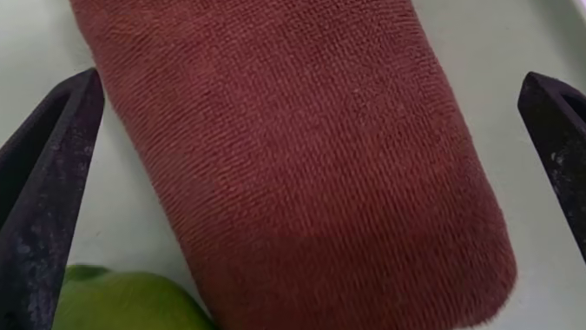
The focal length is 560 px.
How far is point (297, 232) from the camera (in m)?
0.118
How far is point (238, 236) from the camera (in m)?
0.123
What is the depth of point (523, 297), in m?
0.167
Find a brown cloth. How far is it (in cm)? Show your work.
Pixel: (279, 90)
Edges: (154, 184), (433, 53)
Size in the image = √((433 − 154)² + (184 − 53)²) = 308 px
Physical size ≈ 7.5 cm
Depth = focal length × physical size / size in the image = 560 × 7.5 / 308 = 13.6 cm
